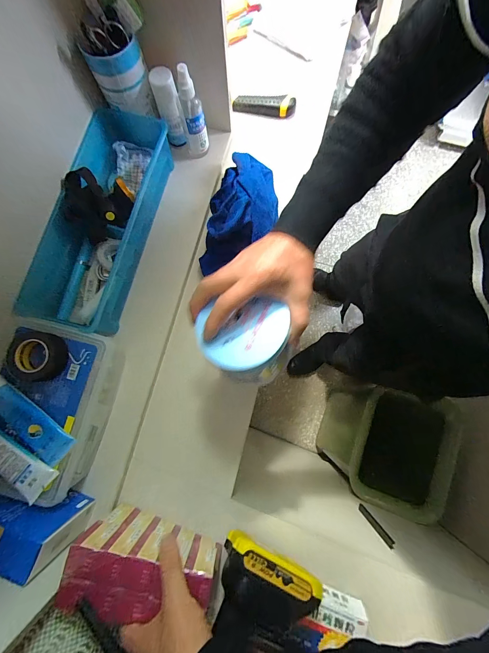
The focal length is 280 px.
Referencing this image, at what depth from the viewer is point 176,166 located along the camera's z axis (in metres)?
0.50

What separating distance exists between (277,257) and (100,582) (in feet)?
1.35

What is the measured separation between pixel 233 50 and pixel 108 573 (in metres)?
0.94

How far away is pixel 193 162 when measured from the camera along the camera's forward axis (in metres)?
0.51

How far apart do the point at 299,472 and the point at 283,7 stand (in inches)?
46.04

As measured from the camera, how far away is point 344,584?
15.81 inches

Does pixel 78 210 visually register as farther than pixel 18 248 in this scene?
No

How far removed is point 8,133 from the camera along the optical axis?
1.672 ft

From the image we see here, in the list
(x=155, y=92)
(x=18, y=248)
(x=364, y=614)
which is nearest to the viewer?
(x=364, y=614)

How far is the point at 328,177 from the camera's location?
306 millimetres

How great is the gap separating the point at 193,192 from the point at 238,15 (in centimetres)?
40.6

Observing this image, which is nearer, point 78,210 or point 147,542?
point 147,542

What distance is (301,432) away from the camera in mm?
1229

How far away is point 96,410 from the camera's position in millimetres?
422

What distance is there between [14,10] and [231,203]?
1.103ft

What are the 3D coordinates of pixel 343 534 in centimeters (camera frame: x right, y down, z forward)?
(16.5, 34.6, 46.4)

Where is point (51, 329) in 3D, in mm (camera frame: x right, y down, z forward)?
(-266, 5, 385)

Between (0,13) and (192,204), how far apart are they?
310 mm

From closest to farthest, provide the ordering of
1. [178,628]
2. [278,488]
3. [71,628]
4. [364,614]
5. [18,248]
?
[178,628], [71,628], [364,614], [278,488], [18,248]

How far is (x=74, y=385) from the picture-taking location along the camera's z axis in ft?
1.22

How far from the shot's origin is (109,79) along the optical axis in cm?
39.3

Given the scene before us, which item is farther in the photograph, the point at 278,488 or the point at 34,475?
the point at 278,488

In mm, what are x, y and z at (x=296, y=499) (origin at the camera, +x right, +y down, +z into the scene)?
(100, 332, 535)
